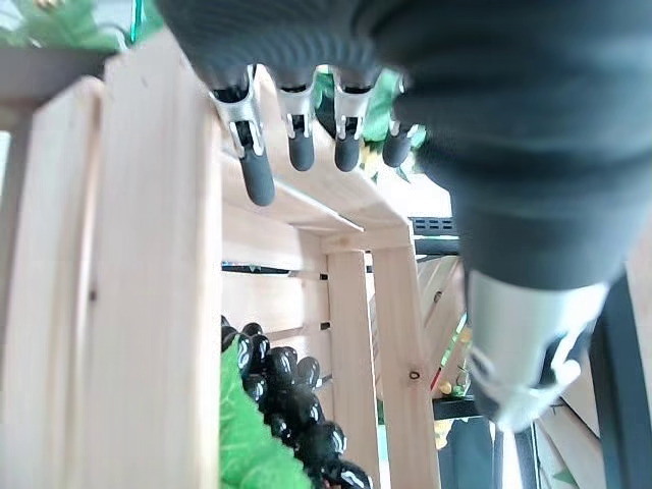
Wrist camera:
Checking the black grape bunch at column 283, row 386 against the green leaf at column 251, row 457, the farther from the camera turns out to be the black grape bunch.
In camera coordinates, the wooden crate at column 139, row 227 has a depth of 9.4 centimetres.
